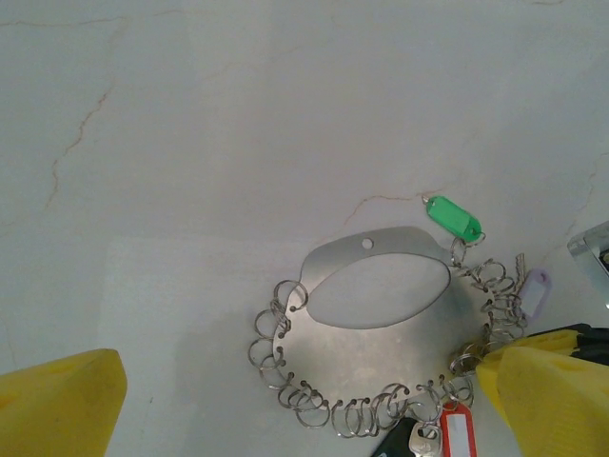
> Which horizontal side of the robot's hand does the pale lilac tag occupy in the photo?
right
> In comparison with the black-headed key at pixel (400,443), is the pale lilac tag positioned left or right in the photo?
right
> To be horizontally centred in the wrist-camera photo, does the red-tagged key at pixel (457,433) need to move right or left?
left
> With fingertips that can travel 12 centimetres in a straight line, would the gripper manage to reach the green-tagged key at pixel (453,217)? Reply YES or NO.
NO
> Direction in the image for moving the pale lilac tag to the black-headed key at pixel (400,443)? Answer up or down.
down
